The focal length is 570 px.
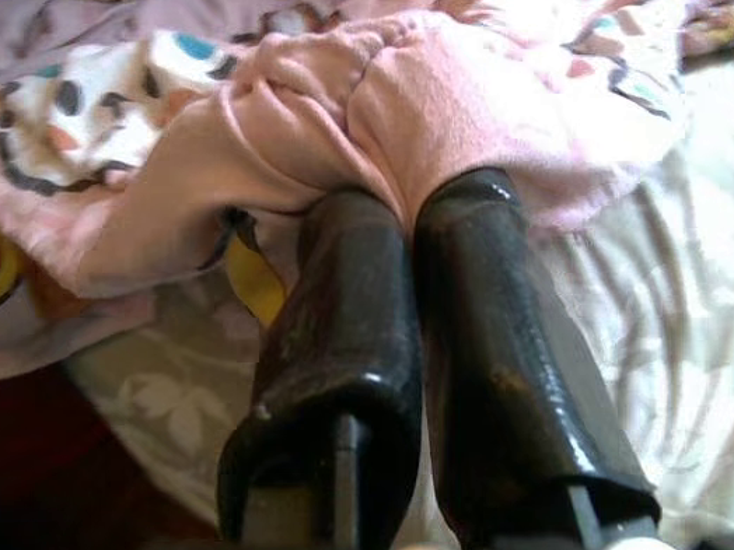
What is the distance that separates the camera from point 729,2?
0.60 m

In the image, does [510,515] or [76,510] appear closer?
[510,515]

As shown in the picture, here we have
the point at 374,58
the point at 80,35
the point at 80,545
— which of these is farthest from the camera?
the point at 80,545

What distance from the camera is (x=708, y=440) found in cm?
33.3

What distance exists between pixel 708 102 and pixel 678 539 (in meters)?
0.43

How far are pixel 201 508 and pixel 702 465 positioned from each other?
389mm

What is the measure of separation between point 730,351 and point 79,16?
1.997 feet

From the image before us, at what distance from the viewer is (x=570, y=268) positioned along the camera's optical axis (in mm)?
424

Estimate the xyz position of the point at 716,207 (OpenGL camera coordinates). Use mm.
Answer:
(292, 56, -455)

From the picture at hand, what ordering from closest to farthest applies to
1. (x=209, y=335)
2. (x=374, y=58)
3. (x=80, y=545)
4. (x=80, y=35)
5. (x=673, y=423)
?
(x=374, y=58), (x=673, y=423), (x=209, y=335), (x=80, y=35), (x=80, y=545)

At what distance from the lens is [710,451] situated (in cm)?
32.9

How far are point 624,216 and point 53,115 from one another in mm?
429

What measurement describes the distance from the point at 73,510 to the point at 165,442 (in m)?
0.54

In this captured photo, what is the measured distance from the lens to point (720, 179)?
1.561 ft

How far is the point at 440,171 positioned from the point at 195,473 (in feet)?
1.38

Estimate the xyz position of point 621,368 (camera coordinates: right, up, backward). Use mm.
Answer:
(172, -63, -370)

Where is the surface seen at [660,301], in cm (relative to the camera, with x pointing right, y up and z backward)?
(21.5, -1.9, -40.0)

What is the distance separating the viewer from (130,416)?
442 millimetres

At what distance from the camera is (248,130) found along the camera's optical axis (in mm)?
98

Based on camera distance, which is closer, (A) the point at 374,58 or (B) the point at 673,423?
(A) the point at 374,58

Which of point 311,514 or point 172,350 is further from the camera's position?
point 172,350

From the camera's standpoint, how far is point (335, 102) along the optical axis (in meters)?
0.10

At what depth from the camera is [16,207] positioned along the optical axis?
34.3 cm
